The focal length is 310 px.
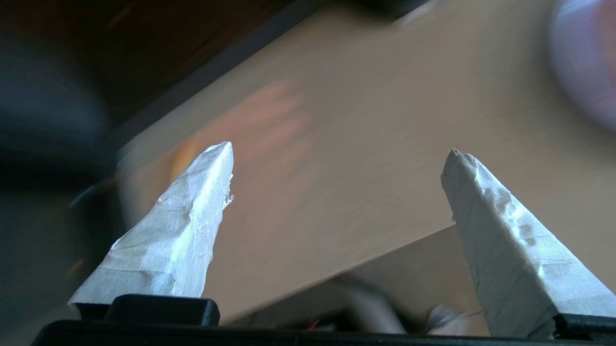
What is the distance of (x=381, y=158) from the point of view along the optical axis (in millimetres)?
311

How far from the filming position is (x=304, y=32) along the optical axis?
351 mm

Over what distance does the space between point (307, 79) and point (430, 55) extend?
12.8 cm

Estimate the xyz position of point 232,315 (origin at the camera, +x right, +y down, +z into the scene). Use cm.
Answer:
(-8.6, 15.8, 34.4)

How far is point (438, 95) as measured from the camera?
301 millimetres

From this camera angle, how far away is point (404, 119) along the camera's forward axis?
0.309 metres

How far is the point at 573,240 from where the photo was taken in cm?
25.4

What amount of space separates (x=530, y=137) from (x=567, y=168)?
0.038 metres

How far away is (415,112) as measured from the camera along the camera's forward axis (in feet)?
1.003

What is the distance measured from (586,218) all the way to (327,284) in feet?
0.771

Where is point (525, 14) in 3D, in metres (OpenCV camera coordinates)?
(0.198, -0.146, 0.284)

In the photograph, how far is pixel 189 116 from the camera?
1.290ft

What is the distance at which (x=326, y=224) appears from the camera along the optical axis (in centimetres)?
32.2

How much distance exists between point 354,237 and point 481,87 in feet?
0.610
